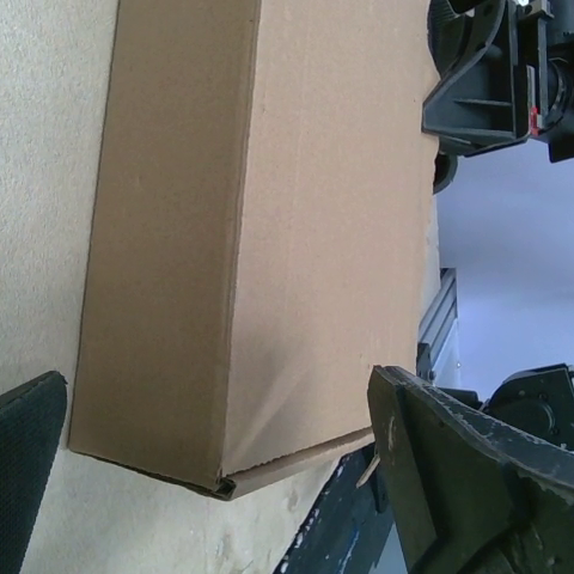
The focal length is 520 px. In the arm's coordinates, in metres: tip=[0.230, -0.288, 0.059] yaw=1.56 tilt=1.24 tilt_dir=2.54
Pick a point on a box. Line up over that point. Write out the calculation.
Box: pixel (260, 244)
Where the gripper would land: (224, 374)
Offset right in the image: about 0.012 m
Offset up in the image: about 0.039 m
Image right, in the arm's axes = (cos(yaw), sin(yaw)) = (cos(1.56), sin(1.56)) = (0.011, 1.000)
Image up, in the arm's axes = (-sin(yaw), cos(yaw)) = (-1.000, 0.011)
Move = offset right * image right + offset up * image up = 0.012 * (0.011, 1.000) + 0.039 * (-1.000, 0.011) = (-0.039, 0.012) m
Target = tip + move = (0.230, -0.288) + (-0.039, 0.012) = (0.191, -0.276) m
Distance to move = sqrt((-0.039)^2 + 0.012^2) = 0.041 m
Lined up before moving (within 0.02 m)? 0.041 >= 0.02, so no
